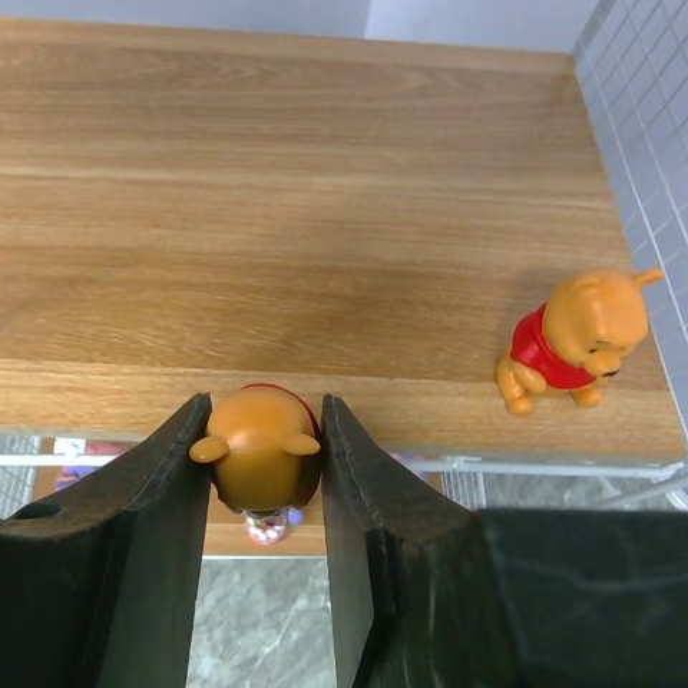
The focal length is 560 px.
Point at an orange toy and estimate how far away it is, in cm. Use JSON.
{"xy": [569, 344], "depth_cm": 14.8}
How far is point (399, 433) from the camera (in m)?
0.171
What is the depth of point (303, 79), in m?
0.240
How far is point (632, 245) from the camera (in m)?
0.211
